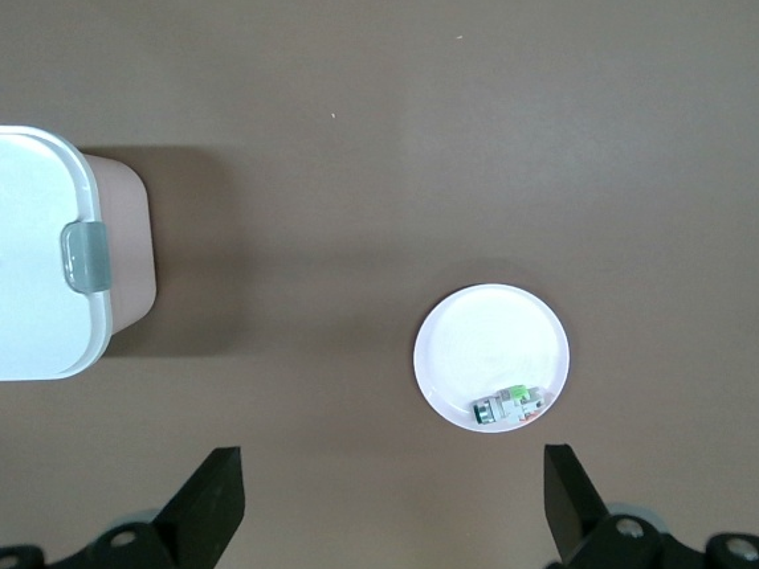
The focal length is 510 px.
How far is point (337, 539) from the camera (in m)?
0.671
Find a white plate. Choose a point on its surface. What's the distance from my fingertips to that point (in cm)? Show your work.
Where the fingertips would meet: pixel (393, 455), depth ≈ 16.4 cm
White plate: pixel (490, 339), depth ≈ 61.5 cm
Ahead = object depth − fingertip depth = 61.5 − 16.4 = 45.1 cm
Right of the fingertips ≈ 8.7 cm
Down from the fingertips ≈ 2.4 cm
Straight-line distance = √(ahead² + right² + down²) = √(45.1² + 8.7² + 2.4²) = 46.0 cm
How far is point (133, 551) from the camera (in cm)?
9.9
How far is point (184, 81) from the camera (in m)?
0.588
